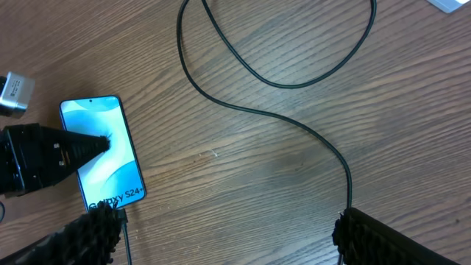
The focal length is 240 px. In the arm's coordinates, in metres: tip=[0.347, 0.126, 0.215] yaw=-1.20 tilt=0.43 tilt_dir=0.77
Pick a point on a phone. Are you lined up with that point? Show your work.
Phone: pixel (110, 176)
Where the gripper would land: (264, 153)
Error right in the image: about -0.216 m
Error up in the image: about -0.037 m
Image right, in the arm's axes = (cos(yaw), sin(yaw)) = (cos(-1.20), sin(-1.20)) = (0.362, -0.932)
Image up, in the arm's axes = (-sin(yaw), cos(yaw)) = (0.932, 0.362)
Move = error right * image right + error up * image up = -0.216 * (0.362, -0.932) + (-0.037) * (0.932, 0.362) = (-0.113, 0.188) m
Target = tip + move = (0.347, 0.126) + (-0.113, 0.188) = (0.234, 0.314) m
Distance to move = sqrt((-0.113)^2 + 0.188^2) = 0.219 m
Lined up (within 0.02 m)? 0.219 >= 0.02, so no
